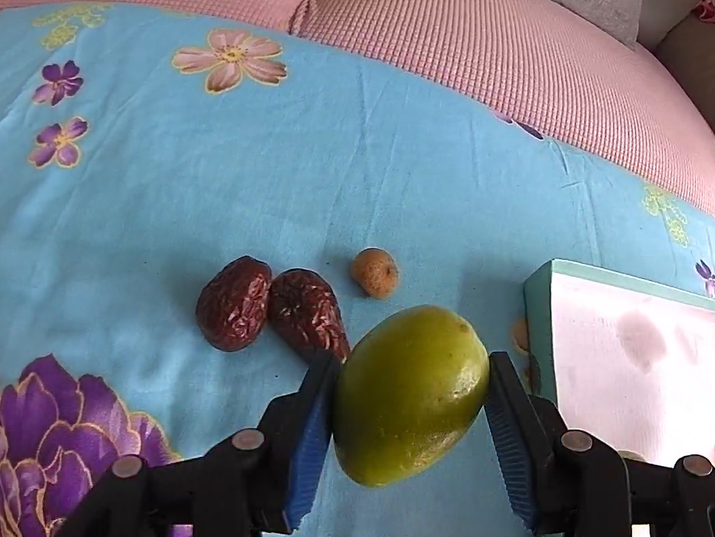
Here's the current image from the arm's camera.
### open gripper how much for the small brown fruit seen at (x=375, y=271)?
about 0.027 m

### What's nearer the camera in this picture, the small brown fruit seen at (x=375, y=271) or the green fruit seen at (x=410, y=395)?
the green fruit

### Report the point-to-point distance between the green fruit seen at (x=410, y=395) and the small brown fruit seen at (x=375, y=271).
about 0.119 m

